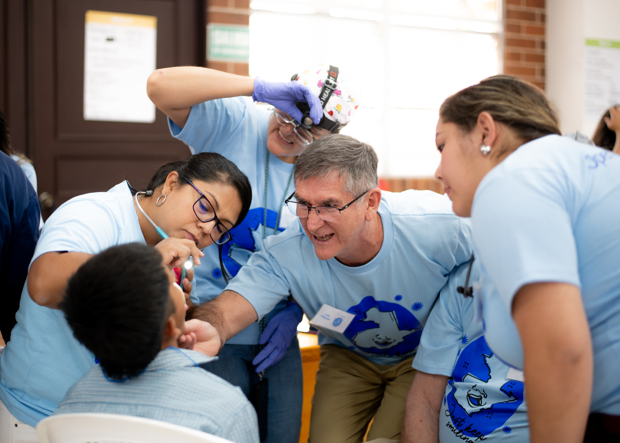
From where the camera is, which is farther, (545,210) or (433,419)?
(433,419)

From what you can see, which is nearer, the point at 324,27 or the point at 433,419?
the point at 433,419

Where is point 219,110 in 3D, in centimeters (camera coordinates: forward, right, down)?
(188, -36, -44)

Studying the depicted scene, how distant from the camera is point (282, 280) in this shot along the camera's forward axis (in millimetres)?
1774

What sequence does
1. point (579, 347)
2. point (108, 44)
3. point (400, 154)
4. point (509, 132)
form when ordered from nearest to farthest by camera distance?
1. point (579, 347)
2. point (509, 132)
3. point (108, 44)
4. point (400, 154)

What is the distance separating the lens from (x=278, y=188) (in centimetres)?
198

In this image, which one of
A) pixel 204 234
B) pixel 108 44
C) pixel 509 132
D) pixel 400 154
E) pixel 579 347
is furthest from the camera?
pixel 400 154

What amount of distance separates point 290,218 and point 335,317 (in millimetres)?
457

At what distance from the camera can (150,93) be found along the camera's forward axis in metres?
1.75

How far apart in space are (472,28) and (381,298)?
3549 mm

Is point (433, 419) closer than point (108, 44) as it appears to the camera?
Yes

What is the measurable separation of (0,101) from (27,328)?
110 inches

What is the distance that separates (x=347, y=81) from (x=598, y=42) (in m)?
3.66

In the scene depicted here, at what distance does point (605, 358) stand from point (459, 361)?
27.9 inches

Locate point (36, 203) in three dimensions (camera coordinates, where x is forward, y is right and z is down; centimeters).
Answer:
(146, -83, -5)

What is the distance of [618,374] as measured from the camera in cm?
84

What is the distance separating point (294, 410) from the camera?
1.89 meters

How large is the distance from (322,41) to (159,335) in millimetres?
3590

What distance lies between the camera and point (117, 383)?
39.6 inches

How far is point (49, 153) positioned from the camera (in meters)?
3.50

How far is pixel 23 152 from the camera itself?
3443 mm

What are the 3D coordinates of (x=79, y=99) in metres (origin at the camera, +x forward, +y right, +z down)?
(3.50, -1.68, -0.89)

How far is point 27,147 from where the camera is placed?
11.4 feet
